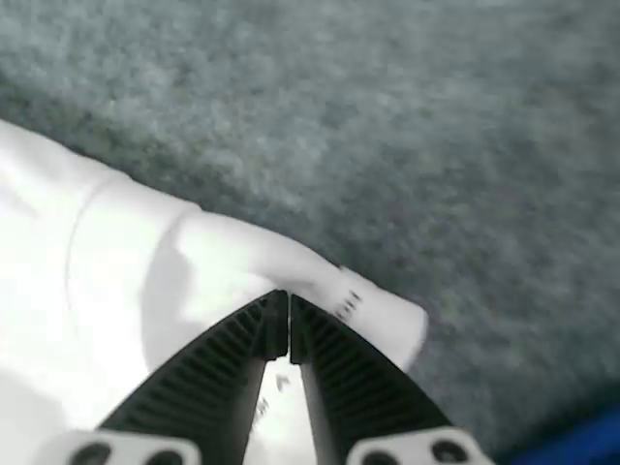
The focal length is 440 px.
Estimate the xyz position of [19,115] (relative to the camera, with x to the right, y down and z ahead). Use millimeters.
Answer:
(-73, -29, 106)

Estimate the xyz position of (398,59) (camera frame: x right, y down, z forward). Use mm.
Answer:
(18, -39, 98)

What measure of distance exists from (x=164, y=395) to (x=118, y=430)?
0.036 ft

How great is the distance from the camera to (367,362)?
0.100m

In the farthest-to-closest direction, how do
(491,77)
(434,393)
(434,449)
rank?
(434,393)
(491,77)
(434,449)

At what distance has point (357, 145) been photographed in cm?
10.7

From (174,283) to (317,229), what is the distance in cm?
4.2

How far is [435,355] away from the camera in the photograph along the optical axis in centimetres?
13.6

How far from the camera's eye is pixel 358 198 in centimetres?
11.4

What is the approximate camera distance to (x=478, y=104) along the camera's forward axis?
10.2 centimetres

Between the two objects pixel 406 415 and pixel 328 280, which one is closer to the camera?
pixel 406 415

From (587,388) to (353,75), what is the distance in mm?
123

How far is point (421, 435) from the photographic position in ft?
0.250

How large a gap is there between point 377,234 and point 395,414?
0.157 feet

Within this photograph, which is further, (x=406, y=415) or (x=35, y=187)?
(x=35, y=187)

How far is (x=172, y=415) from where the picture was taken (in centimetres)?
8.3

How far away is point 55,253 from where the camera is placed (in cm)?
11.9

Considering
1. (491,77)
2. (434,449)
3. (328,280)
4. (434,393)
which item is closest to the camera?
(434,449)

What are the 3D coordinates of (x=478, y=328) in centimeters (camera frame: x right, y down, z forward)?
(4.7, 2.9, 13.1)

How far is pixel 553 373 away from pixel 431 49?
0.347 ft

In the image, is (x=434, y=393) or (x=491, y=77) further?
(x=434, y=393)

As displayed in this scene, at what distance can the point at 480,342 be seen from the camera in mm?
133
